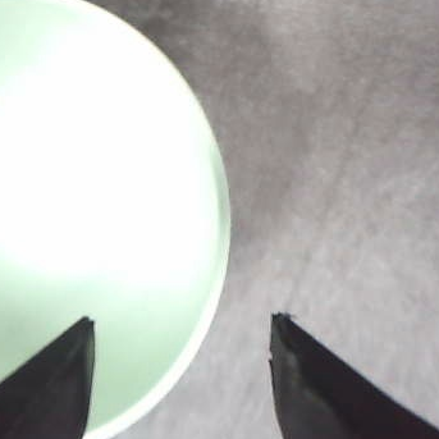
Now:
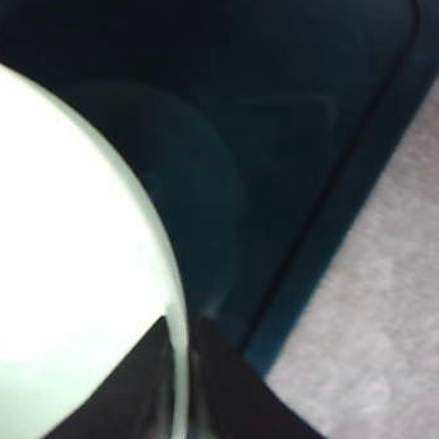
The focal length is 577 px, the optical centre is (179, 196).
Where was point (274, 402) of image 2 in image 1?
on the gripper
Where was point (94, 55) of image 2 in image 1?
out of view
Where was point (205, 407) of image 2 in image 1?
on the gripper
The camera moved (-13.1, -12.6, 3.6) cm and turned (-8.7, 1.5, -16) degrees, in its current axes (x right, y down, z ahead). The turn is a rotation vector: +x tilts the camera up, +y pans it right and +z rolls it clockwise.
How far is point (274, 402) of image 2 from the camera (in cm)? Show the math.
In image 1: it moves with the camera, so can't triangulate
Estimated depth ≈ 8.7 cm
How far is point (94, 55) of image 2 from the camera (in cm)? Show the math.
In image 1: out of view, so can't triangulate
Estimated depth ≈ 18.4 cm
